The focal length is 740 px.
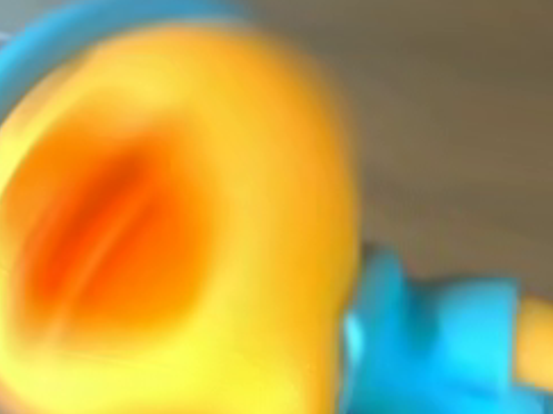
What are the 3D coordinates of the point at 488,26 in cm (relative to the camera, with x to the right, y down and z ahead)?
(8.1, -6.9, 27.6)

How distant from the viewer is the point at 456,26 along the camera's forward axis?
0.278 metres

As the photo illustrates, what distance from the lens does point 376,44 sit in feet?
0.935

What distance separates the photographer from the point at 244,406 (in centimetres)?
7.8

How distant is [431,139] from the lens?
281 millimetres

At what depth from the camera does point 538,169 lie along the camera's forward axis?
27.3 centimetres

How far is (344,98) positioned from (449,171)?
0.162 ft

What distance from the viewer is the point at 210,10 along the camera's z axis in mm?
298

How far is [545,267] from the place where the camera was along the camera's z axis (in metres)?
0.274

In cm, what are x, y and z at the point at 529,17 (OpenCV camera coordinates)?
(9.6, -7.2, 27.3)

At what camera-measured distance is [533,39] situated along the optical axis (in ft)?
0.894

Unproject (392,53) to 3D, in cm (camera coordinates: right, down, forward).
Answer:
(4.6, -6.0, 28.4)

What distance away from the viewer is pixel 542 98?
0.272 meters
